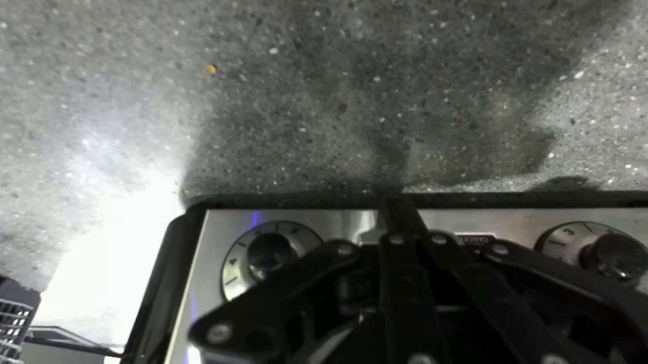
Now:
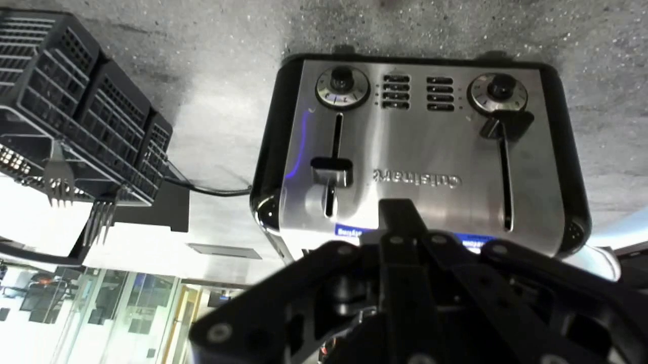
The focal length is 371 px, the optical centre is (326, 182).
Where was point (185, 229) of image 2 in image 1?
out of view
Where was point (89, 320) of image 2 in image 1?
out of view
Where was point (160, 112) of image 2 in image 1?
[11, 278]
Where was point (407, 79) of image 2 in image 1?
hidden
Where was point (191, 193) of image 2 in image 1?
[109, 357]
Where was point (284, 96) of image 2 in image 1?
[162, 287]
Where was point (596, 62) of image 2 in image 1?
out of view
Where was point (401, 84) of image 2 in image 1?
hidden
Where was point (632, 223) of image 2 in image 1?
out of view
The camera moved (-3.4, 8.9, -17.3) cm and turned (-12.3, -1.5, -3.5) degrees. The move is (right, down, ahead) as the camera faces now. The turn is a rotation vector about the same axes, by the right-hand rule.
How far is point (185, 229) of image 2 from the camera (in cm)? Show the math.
In image 1: out of view, so can't triangulate
Depth ~ 75.8 cm
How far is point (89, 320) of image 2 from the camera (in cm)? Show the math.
In image 1: out of view, so can't triangulate
Depth ~ 350.1 cm
